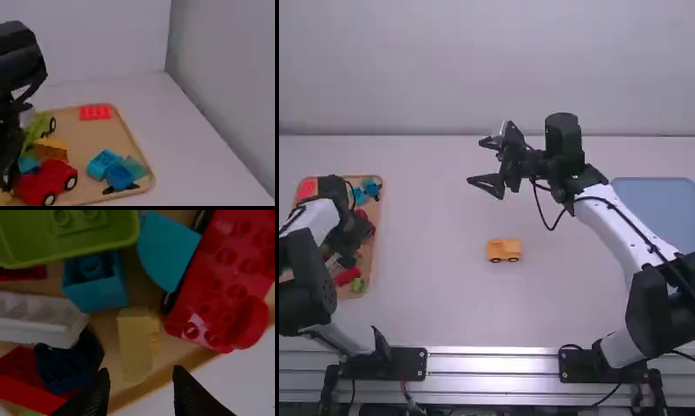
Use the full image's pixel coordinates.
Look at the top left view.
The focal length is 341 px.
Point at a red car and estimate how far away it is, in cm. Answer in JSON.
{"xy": [45, 183], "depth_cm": 52.0}
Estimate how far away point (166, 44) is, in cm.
84.3
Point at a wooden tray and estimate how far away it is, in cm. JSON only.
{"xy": [91, 138], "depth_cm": 65.2}
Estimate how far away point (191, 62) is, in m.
0.78
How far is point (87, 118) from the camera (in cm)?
70.5
